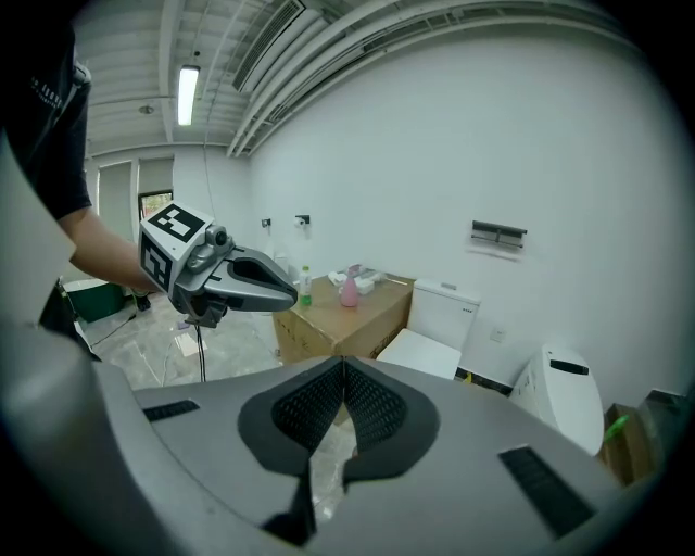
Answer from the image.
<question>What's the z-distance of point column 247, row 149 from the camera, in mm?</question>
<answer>2734</answer>
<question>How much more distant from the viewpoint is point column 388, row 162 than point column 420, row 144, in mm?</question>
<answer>191</answer>
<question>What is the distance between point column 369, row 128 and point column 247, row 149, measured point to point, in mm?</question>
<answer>3287</answer>
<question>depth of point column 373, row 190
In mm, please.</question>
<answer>1220</answer>
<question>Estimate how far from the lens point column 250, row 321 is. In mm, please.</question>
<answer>1710</answer>
